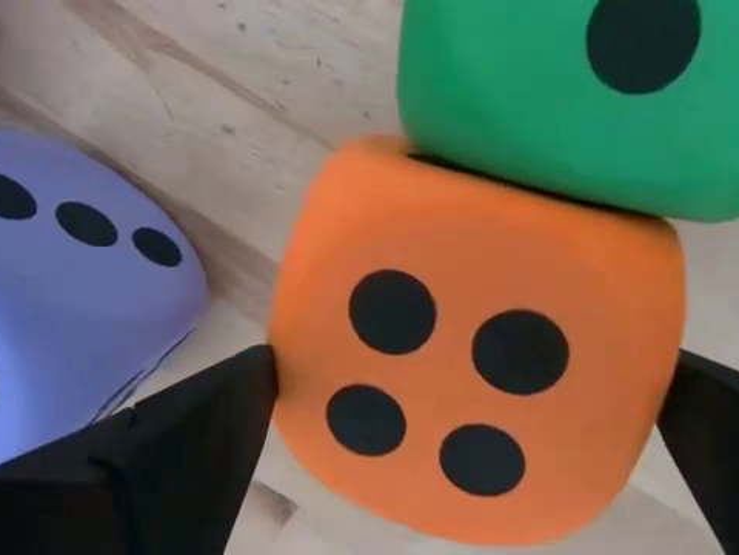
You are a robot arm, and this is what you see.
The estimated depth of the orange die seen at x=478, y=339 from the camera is 8.7 centimetres.
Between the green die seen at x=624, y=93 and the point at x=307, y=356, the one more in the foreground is the green die seen at x=624, y=93.
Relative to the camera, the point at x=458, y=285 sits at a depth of 8.5 centimetres.
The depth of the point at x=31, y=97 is 17.1 centimetres.
